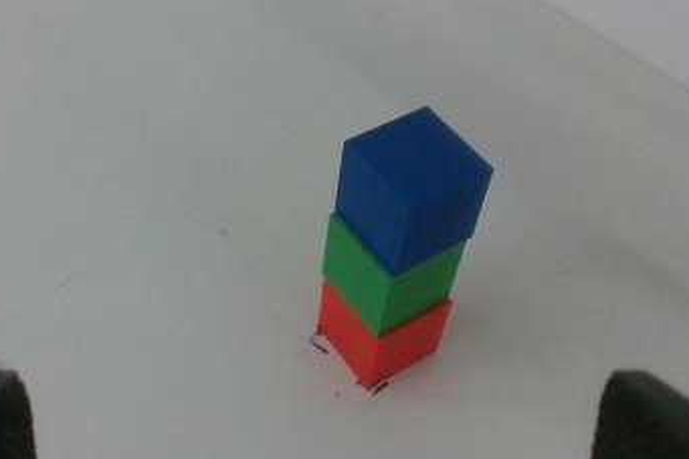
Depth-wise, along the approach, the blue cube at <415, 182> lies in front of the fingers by 27.7 cm.
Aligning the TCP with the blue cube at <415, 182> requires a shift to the right.
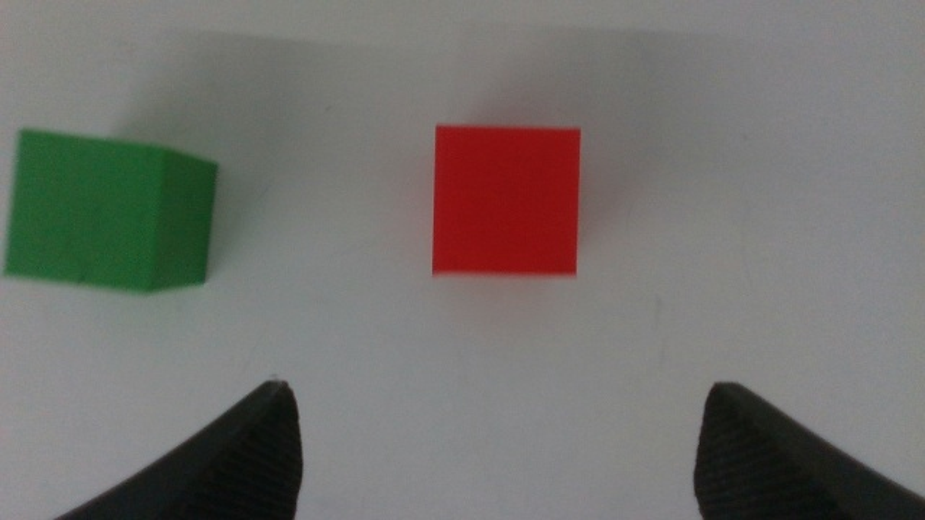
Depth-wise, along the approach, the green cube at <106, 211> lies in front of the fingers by 11.2 cm.
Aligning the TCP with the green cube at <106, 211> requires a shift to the left.
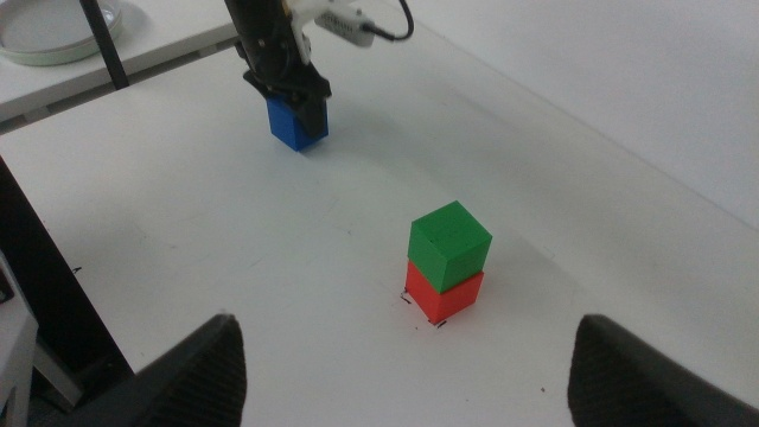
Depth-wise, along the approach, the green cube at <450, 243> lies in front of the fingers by 30.5 cm.
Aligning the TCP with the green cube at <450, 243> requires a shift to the right.
